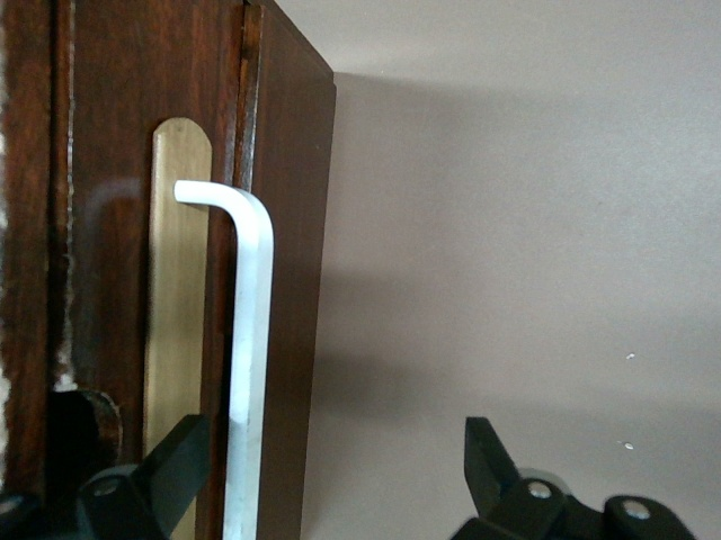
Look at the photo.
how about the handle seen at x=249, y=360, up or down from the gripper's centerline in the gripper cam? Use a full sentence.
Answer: To point right at the handle seen at x=249, y=360, the image-frame shift for the gripper is up.
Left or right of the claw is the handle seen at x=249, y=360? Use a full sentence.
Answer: Aligning the TCP with the handle seen at x=249, y=360 requires a shift to the left.
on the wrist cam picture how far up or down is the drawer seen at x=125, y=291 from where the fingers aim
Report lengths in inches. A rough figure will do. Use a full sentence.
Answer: To line the gripper up with the drawer seen at x=125, y=291 in its own frame, it must move 2 inches up.
